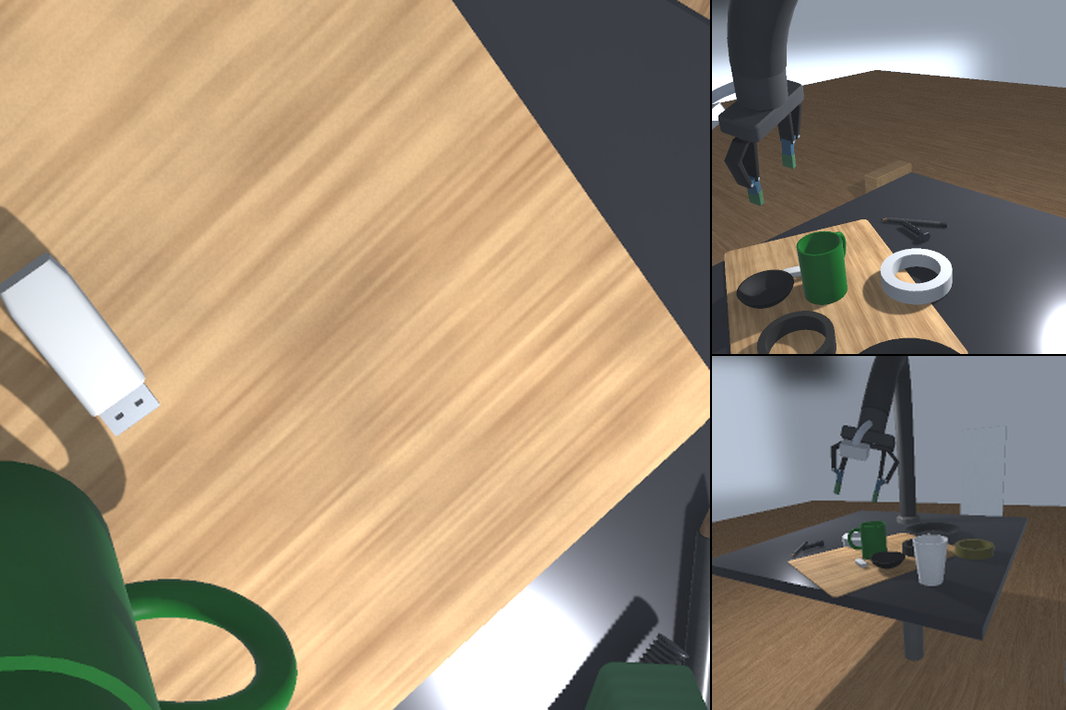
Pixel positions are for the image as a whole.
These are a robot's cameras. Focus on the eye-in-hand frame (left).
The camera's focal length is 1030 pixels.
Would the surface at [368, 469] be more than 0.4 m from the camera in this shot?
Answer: No
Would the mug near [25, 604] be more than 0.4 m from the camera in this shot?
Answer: No
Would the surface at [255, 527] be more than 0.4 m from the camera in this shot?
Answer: No
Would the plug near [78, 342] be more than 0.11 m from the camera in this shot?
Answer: Yes
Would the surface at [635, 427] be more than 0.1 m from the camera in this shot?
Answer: Yes
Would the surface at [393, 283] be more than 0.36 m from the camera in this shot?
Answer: No
